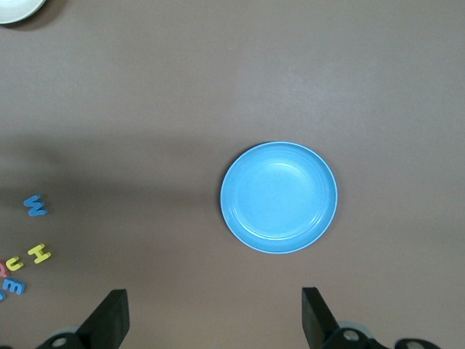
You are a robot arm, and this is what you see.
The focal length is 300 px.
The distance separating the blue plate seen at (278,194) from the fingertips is 36.6 cm.
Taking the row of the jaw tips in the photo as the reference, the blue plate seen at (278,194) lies above it.
